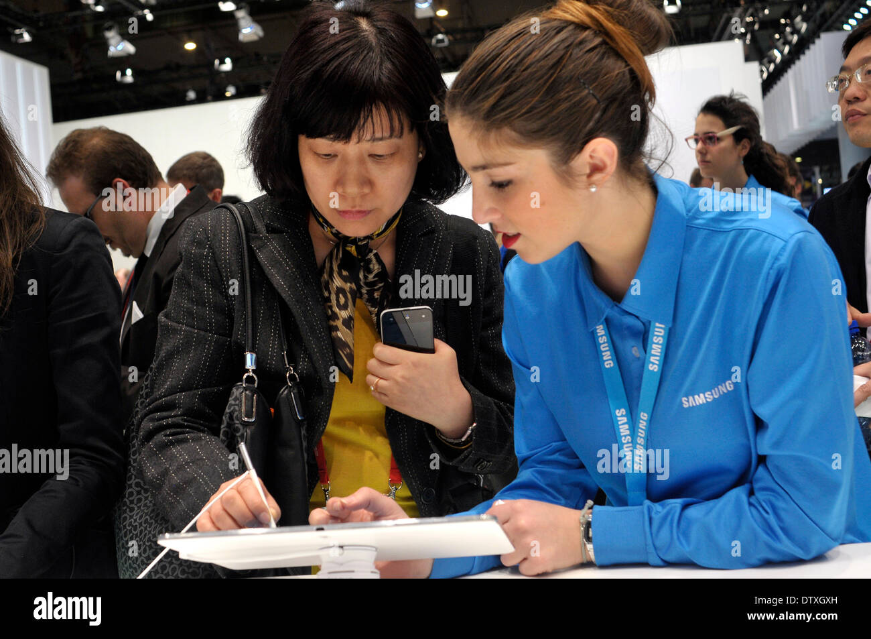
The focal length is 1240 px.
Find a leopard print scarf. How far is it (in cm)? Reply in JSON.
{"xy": [352, 283], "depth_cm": 143.1}
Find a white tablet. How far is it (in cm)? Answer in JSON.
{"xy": [338, 538], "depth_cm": 98.3}
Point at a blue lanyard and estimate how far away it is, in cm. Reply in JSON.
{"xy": [622, 411], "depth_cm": 122.0}
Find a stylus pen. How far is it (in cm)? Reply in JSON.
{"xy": [256, 481], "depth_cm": 115.0}
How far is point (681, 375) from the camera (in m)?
1.20
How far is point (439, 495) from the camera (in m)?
1.42
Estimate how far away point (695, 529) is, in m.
1.13
